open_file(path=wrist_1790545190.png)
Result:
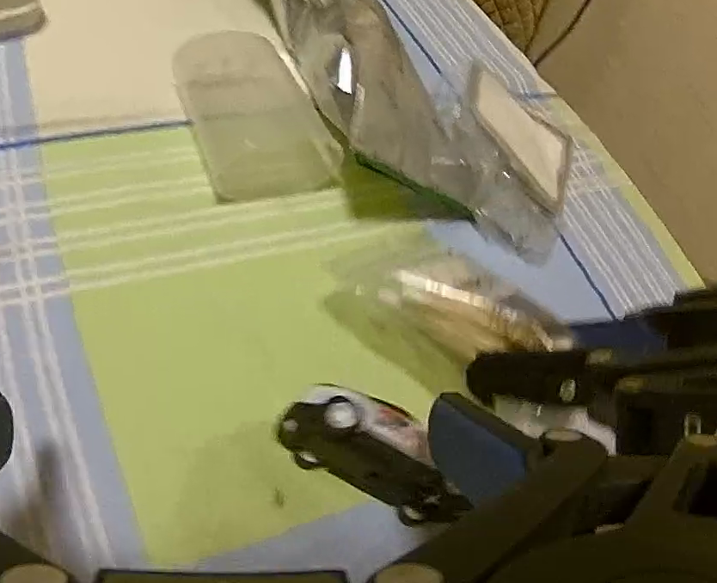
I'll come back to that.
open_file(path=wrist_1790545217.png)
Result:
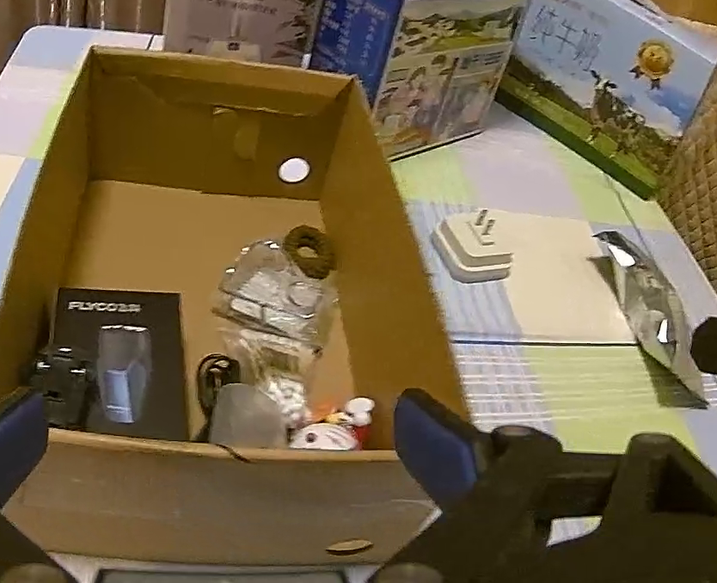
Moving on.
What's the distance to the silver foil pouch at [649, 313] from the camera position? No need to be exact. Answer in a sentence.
The z-distance from the camera to the silver foil pouch at [649, 313] is 549 mm.

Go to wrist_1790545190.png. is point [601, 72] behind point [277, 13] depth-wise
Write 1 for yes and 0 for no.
1

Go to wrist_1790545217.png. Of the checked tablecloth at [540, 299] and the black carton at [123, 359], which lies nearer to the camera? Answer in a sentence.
Depth-wise, of the checked tablecloth at [540, 299] and the black carton at [123, 359], the nearer is the black carton.

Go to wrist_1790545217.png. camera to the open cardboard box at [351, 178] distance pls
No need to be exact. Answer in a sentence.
The distance between the lens and the open cardboard box at [351, 178] is 486 mm.

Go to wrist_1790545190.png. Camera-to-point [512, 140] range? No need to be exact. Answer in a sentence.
Point [512, 140] lies at roughly 267 mm from the camera.

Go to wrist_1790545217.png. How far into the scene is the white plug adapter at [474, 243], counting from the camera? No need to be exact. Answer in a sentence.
The white plug adapter at [474, 243] lies at roughly 555 mm from the camera.

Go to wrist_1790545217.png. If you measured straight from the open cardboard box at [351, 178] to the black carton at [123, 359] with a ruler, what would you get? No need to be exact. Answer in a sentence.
In the real scene, the open cardboard box at [351, 178] and the black carton at [123, 359] are separated by 227 mm, point to point.

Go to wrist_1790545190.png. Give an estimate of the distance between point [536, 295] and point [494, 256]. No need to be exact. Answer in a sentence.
The distance separating point [536, 295] and point [494, 256] is roughly 25 mm.

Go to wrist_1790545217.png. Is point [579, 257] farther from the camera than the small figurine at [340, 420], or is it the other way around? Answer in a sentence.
Between point [579, 257] and the small figurine at [340, 420], the object deeper in the scene is point [579, 257].

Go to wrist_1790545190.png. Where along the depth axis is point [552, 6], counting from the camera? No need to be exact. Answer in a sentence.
The depth at point [552, 6] is 897 mm.

